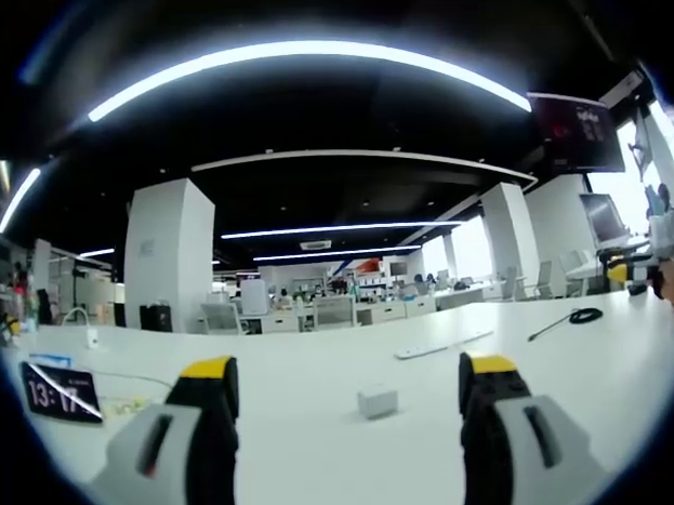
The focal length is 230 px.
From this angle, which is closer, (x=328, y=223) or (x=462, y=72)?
(x=462, y=72)

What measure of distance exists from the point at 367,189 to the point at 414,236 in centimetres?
220.7

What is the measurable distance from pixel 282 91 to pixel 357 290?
4083mm

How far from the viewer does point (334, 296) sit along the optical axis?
2331 mm

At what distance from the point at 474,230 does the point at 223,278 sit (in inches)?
260.17

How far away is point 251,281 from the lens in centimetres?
240.8

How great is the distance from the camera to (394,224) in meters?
5.233

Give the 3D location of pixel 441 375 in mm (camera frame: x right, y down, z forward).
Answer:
(181, 216, 325)

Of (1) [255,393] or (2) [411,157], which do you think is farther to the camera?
(2) [411,157]

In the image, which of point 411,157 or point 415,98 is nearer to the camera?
point 415,98

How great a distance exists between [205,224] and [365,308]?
2685 mm

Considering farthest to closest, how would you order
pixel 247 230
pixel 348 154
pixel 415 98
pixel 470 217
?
pixel 470 217
pixel 247 230
pixel 348 154
pixel 415 98

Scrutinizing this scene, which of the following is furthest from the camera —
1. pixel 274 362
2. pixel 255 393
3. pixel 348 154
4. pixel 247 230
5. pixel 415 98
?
pixel 247 230

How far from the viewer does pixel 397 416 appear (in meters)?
0.225

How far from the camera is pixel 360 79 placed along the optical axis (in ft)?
6.169

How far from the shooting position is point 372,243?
566.5cm

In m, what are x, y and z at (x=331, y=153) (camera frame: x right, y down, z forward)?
(-0.077, -1.304, 2.795)

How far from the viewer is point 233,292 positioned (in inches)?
196.97

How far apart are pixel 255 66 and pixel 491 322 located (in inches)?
100.79

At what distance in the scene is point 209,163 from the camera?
2.605m

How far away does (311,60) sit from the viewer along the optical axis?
158.8 centimetres

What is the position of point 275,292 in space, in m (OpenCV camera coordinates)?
(-1.361, 0.879, 4.852)

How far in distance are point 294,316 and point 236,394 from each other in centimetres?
237.8
